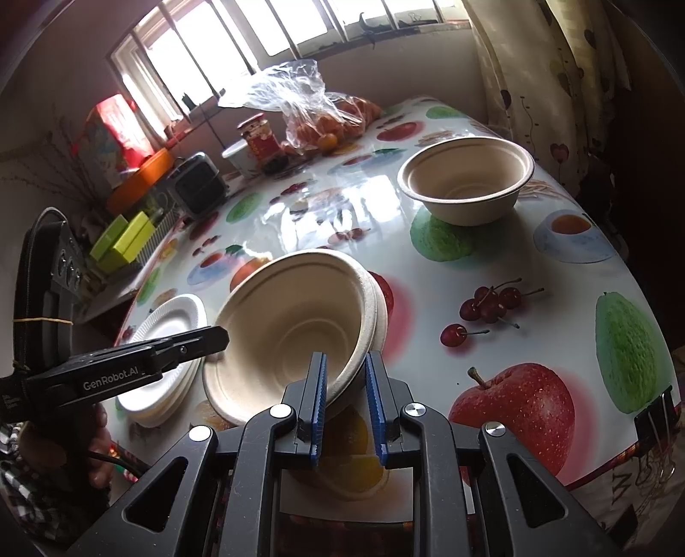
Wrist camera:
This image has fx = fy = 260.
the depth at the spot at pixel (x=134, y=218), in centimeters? about 57.3 centimetres
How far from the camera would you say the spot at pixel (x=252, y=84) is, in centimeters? about 44.7 centimetres
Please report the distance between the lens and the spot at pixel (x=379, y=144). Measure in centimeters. about 42.0 centimetres
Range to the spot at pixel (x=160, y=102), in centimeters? about 61.4 centimetres
